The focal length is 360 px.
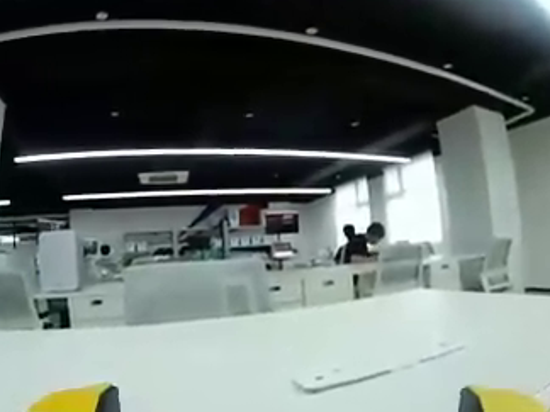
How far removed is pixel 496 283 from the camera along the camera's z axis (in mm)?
3084

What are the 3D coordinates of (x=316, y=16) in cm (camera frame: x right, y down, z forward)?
(30.7, -148.3, 250.6)

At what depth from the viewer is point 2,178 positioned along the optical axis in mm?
4098

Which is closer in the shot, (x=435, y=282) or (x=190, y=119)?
(x=435, y=282)

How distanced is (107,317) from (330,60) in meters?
2.824

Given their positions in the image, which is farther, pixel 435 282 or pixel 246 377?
pixel 435 282

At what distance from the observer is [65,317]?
2.157 metres

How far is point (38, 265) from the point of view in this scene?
6.988 feet

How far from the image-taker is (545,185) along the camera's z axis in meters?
3.738

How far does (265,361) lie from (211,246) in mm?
4240

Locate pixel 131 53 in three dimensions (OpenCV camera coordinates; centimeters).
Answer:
(-123.3, -134.9, 275.3)

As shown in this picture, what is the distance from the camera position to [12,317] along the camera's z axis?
72.99 inches

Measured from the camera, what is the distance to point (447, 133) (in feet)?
13.826

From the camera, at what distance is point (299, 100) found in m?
3.826

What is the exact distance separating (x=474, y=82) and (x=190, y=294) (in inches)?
141.06

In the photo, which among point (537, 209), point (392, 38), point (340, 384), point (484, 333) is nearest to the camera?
point (340, 384)

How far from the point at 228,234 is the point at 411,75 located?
3.020 meters

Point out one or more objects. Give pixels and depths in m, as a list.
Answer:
- long white strips [379, 370]: 0.474 m
